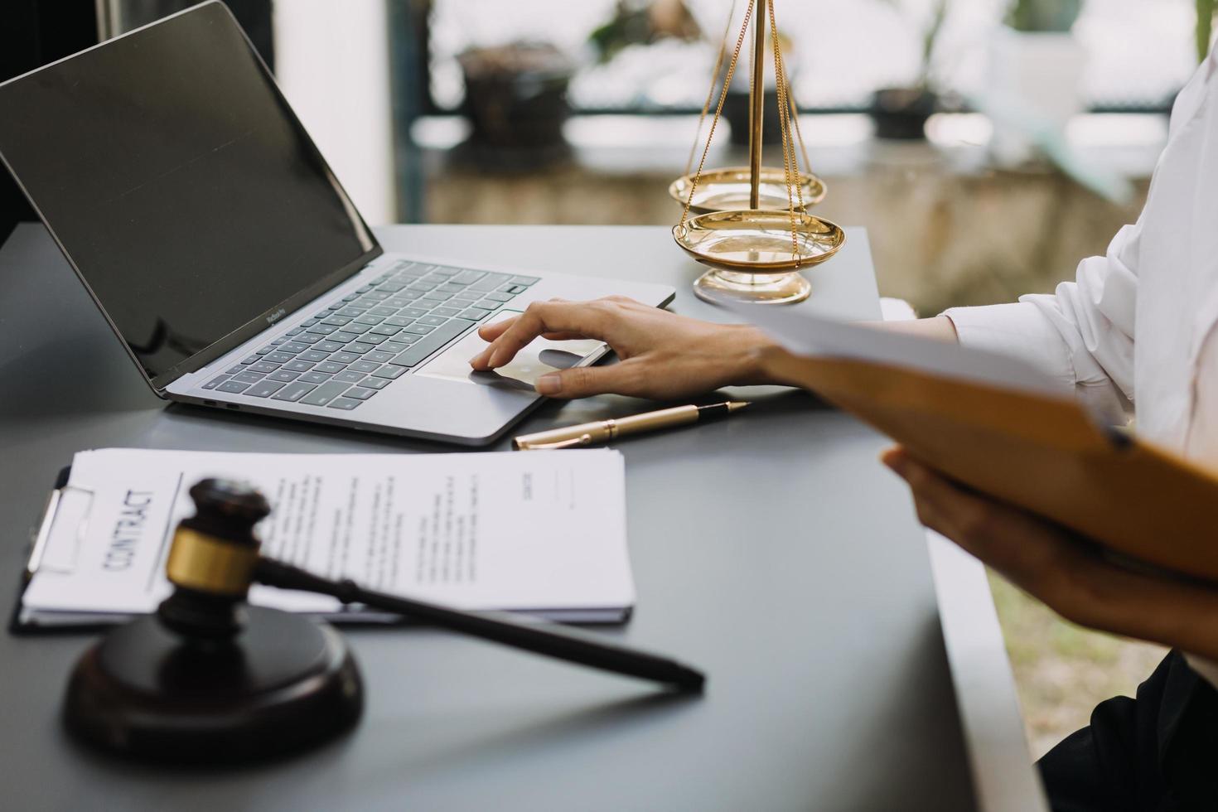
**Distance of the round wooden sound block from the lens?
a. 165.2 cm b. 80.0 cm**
b

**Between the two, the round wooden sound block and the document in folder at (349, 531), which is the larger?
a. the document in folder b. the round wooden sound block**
a

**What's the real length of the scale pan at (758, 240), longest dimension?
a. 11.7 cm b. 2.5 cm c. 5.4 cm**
a

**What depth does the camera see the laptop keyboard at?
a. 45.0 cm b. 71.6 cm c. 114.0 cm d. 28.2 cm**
c

